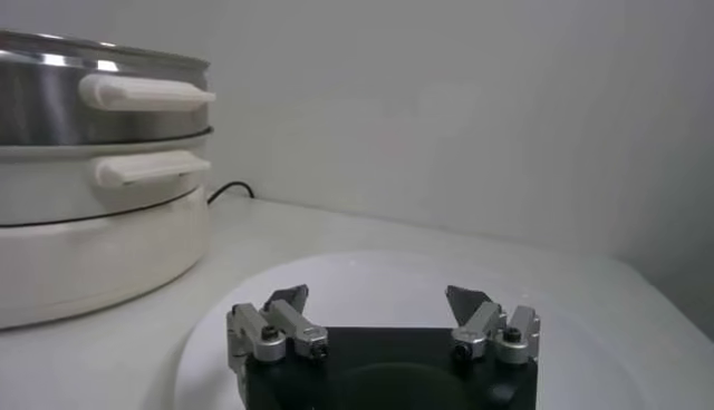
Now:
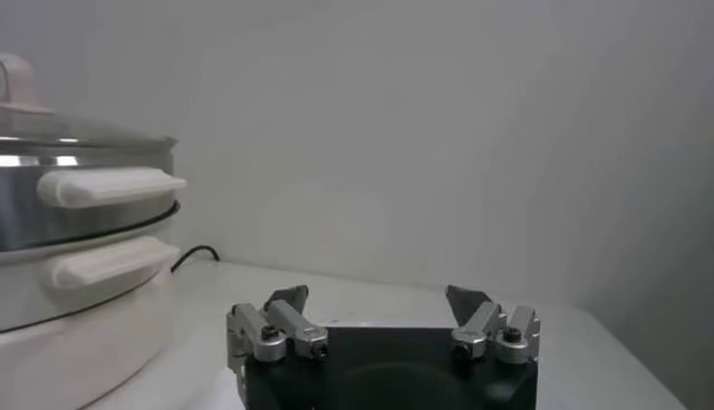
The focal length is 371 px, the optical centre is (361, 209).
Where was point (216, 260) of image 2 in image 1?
[251, 197]
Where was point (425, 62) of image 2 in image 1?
out of view
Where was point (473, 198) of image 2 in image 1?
[510, 140]
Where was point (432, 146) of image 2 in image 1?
[469, 83]
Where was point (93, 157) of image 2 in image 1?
[130, 65]
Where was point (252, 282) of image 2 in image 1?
[284, 217]
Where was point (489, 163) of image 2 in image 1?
[529, 102]
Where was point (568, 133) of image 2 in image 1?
[621, 68]
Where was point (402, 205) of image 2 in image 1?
[434, 146]
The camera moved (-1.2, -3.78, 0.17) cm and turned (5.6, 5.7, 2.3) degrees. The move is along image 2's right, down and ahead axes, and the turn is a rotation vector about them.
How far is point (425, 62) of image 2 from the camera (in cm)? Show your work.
Match in image 1: out of view, so can't triangulate
Depth by eye ~ 53.0 cm
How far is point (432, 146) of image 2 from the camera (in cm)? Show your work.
Match in image 1: (469, 83)
Lens distortion: small
Corrected for the turn = (469, 83) rotated by (-5.6, -5.7, -2.3) degrees = (423, 121)
Shift in y = 121 - 146 = -25 px
Pixels from centre = 121 - 209 = -88 px
Depth = (focal length * move down - pixels from centre * move ahead) / shift = (371 * (-3.78) - (-88) * 0.17) / (-25) = (-1402.38 - (-14.96)) / (-25) = -1387.42 / (-25) = 55.5 cm
